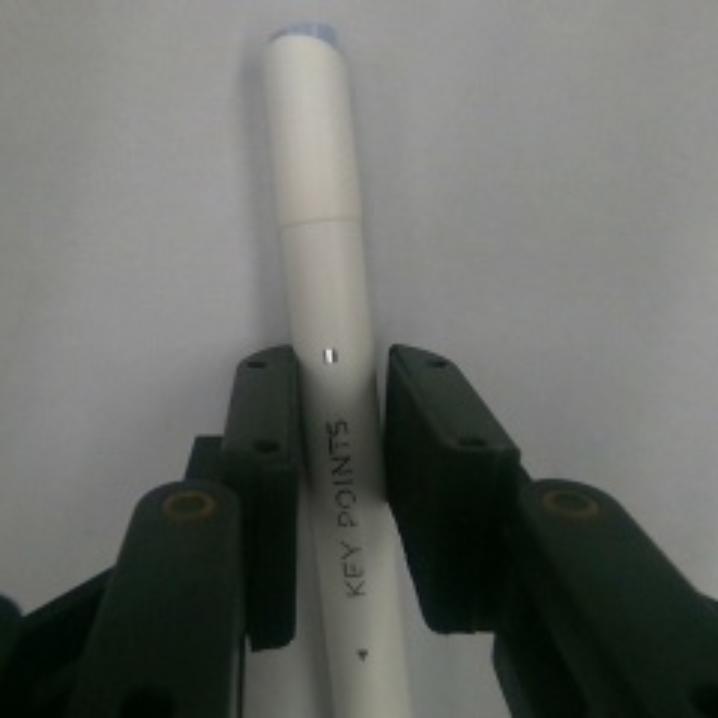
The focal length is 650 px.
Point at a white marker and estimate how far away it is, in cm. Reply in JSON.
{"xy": [318, 192], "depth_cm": 8.3}
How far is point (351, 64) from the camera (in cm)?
10.4
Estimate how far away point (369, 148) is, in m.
0.106
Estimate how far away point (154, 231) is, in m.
0.105
